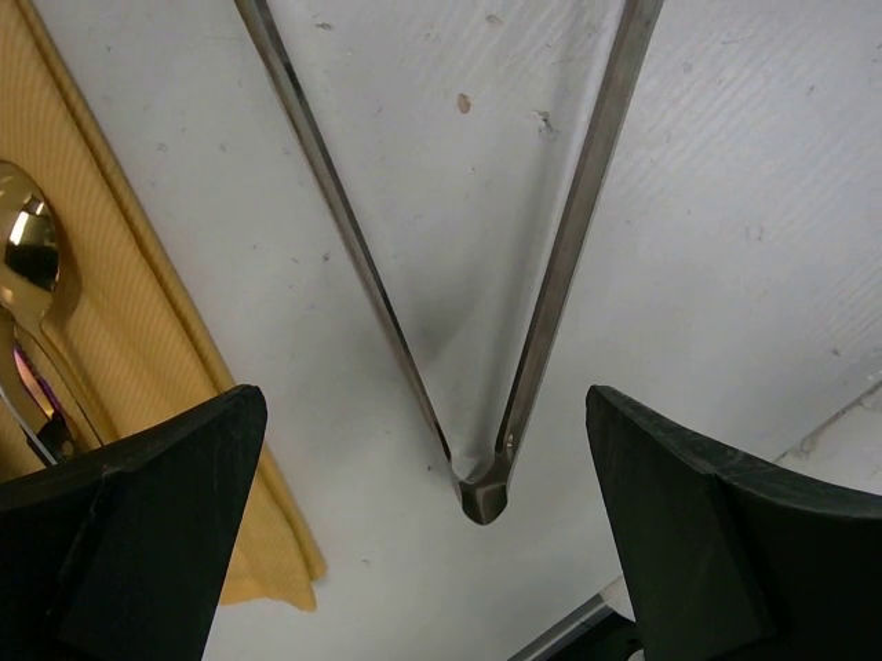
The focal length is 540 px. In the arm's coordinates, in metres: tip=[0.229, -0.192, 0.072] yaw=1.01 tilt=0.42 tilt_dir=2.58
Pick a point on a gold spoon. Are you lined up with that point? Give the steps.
Gold spoon: pixel (32, 255)
Going straight down, the gripper lands at: (429, 307)
Gap right in the image ≈ -0.135 m
Gap up in the image ≈ 0.026 m
Image right, in the arm's axes = (cos(yaw), sin(yaw)) = (cos(1.01), sin(1.01)) = (0.532, 0.847)
Image up, in the arm's axes = (-sin(yaw), cos(yaw)) = (-0.847, 0.532)
Move = gap right × image right + gap up × image up = -0.135 × (0.532, 0.847) + 0.026 × (-0.847, 0.532) = (-0.094, -0.101) m
New position = tip + move = (0.229, -0.192) + (-0.094, -0.101) = (0.135, -0.293) m
Length of the move = √((-0.094)² + (-0.101)²) = 0.138 m
Lined up (within 0.02 m)? 0.138 ≥ 0.02, so no
